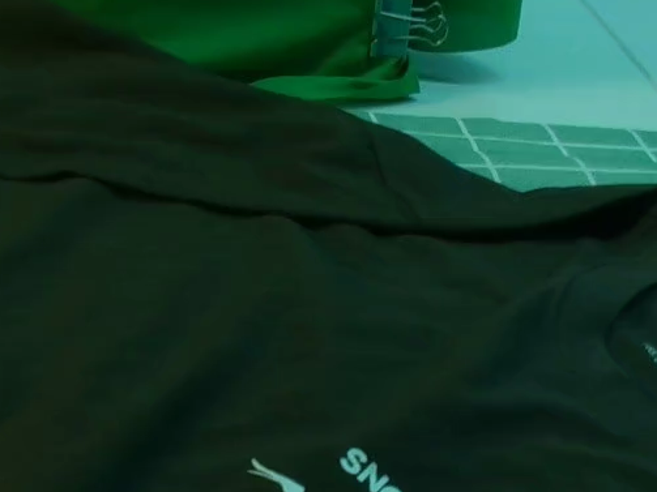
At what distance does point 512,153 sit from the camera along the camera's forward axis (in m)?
0.64

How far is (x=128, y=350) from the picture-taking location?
40.0 cm

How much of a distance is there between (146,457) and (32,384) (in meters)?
0.05

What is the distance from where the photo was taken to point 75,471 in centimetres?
34.0

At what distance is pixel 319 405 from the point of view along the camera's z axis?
0.39 meters

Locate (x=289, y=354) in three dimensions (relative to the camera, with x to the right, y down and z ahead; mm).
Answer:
(-14, 38, 415)

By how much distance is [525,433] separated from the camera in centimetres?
40.0

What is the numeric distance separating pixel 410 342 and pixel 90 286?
120mm

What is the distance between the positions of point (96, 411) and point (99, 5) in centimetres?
35.6

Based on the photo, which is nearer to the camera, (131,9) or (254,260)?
(254,260)

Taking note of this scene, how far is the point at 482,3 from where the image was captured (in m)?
0.71

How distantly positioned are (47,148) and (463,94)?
0.957ft

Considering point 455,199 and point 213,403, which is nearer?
point 213,403

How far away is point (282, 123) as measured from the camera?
579mm

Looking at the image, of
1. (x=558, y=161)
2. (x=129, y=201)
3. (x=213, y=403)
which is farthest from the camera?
(x=558, y=161)

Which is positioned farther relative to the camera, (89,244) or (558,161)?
(558,161)

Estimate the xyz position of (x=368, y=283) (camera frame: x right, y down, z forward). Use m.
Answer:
(0.016, 0.015, 0.474)

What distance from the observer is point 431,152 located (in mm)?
582

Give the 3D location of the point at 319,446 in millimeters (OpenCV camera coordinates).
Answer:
(-3, 63, 371)

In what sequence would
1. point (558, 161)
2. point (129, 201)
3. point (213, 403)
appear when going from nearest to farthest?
point (213, 403)
point (129, 201)
point (558, 161)

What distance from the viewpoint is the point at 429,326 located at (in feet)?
1.48

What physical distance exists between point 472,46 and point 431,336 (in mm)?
327

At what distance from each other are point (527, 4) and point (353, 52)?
0.842 ft
